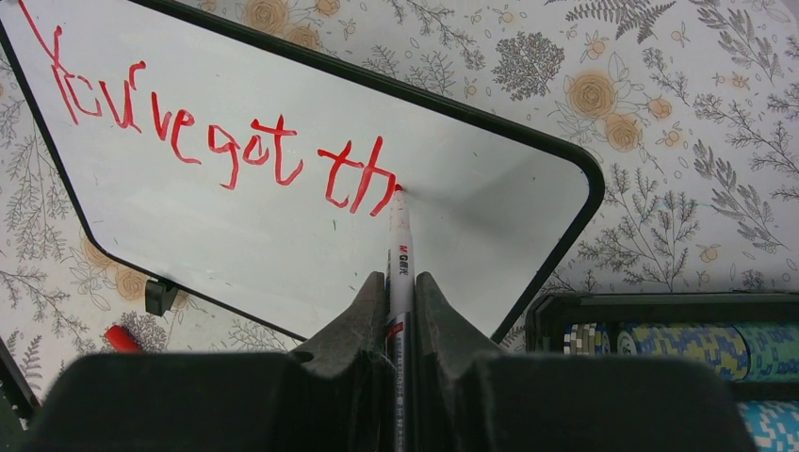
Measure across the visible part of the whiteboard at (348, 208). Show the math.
Actual span ≈ 29.9 cm
Opposite edges: (25, 93), (545, 278)
Apparent span = √((545 − 25)² + (278 − 93)²) = 552 px
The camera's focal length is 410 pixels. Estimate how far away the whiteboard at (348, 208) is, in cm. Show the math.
Depth = focal length × actual span / apparent span = 410 × 29.9 / 552 = 22.2 cm
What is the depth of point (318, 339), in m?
0.086
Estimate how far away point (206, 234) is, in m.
0.257
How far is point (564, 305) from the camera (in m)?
0.277
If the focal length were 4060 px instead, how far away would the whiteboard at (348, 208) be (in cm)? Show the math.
Depth = focal length × actual span / apparent span = 4060 × 29.9 / 552 = 219.9 cm
